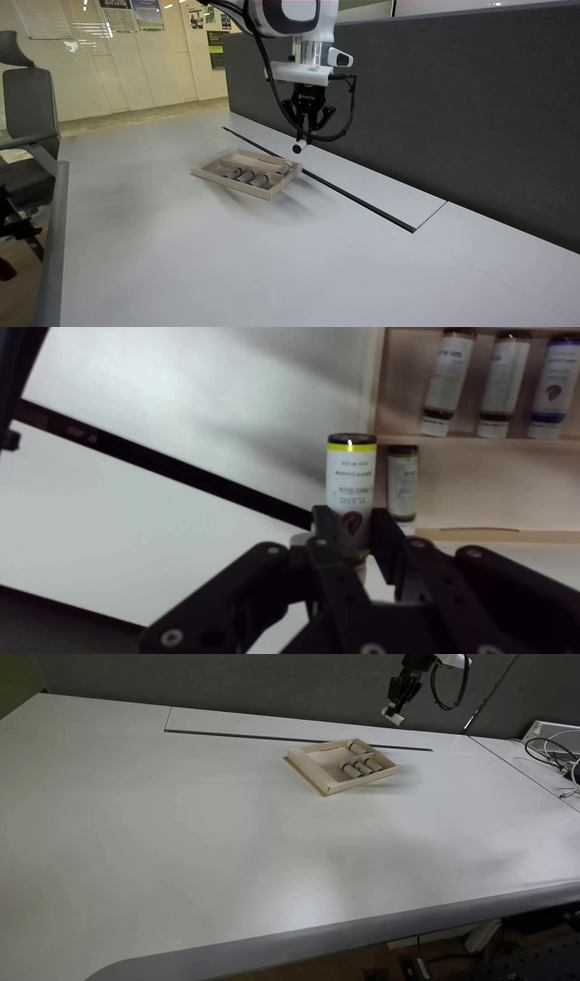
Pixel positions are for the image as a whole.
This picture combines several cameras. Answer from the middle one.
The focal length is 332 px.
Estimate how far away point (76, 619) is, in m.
0.32
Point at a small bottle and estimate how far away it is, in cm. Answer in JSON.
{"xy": [351, 476], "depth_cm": 16.1}
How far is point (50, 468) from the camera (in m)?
0.28
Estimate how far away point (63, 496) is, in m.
0.29
